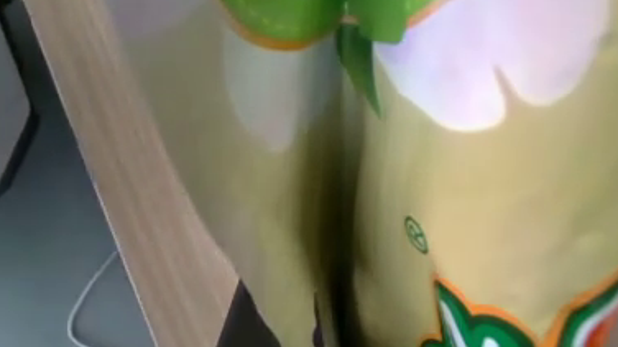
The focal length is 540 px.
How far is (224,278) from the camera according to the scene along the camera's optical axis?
1.083 ft

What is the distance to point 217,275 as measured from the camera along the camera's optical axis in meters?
0.329

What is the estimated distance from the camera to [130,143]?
12.29 inches

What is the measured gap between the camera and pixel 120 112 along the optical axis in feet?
1.013

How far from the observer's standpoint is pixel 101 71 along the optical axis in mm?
302

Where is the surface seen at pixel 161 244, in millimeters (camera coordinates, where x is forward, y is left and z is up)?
(320, 88, -42)

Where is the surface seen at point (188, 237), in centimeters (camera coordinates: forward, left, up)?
(32.3, 7.3, -3.9)

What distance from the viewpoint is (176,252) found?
0.322 meters

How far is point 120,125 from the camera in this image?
0.309 meters

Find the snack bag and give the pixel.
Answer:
[503,130]

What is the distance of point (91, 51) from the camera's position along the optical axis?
0.299 m
